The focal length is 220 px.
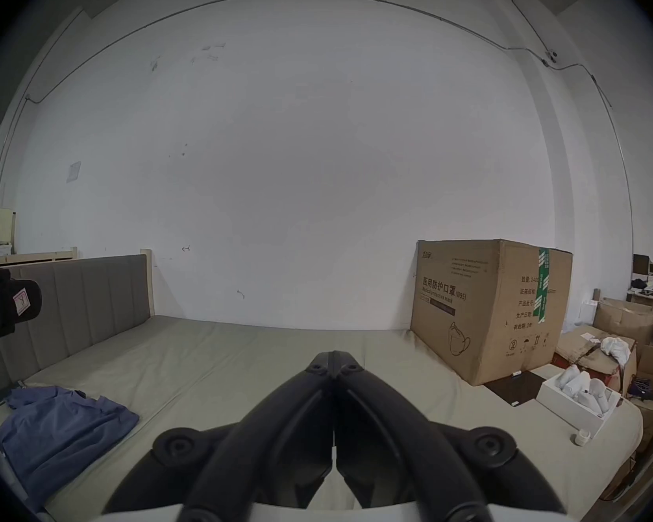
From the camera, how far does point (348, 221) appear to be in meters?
1.12

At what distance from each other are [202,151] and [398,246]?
1.21m

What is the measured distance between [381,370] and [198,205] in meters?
1.18

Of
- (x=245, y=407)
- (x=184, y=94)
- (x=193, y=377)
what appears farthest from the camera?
(x=184, y=94)

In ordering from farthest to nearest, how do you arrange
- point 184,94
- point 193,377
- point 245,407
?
point 184,94, point 193,377, point 245,407

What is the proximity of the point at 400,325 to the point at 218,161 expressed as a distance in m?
1.36

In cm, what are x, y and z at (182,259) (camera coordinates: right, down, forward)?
(-79.5, -1.2, 107.5)

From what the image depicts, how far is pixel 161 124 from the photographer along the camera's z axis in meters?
1.00

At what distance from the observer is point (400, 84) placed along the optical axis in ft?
3.48

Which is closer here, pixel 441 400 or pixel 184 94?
pixel 441 400

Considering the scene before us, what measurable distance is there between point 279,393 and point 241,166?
1.21m

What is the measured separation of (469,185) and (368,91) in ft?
2.71

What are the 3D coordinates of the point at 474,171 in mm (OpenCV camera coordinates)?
(912, -558, 1112)

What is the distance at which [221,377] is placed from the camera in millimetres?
600

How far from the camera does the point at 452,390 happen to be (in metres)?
0.56

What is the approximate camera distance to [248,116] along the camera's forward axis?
1045mm

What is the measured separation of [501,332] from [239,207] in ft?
4.11

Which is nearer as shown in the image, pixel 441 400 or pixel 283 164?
pixel 441 400

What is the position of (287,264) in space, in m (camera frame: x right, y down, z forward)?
(-0.194, 0.018, 1.112)

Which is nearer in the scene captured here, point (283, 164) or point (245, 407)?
point (245, 407)

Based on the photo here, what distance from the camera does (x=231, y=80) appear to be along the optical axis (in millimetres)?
1017

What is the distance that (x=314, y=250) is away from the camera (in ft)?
3.66

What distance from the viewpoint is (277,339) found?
3.165ft
